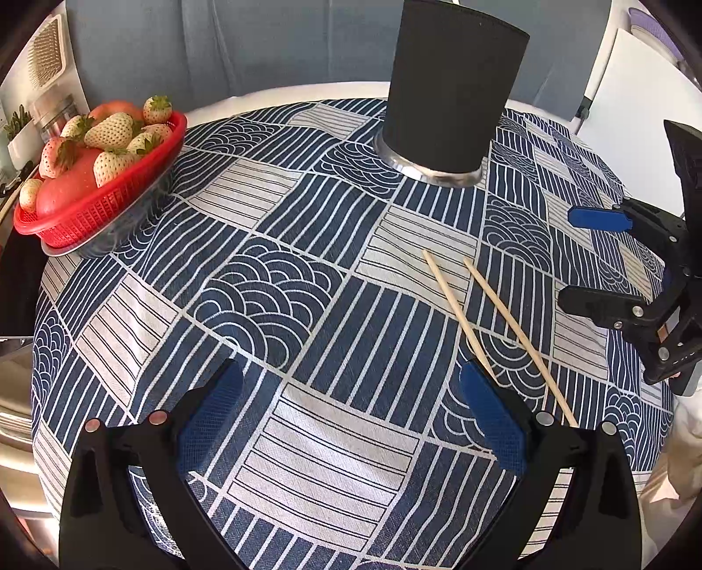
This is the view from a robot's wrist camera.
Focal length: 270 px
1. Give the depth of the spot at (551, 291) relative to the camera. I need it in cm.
17.2
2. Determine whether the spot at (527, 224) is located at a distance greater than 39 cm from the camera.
no
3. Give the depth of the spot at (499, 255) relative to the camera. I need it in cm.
18.5
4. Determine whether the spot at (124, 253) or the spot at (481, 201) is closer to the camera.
spot at (124, 253)
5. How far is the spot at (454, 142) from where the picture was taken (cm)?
19.0
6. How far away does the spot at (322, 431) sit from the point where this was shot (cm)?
11.7
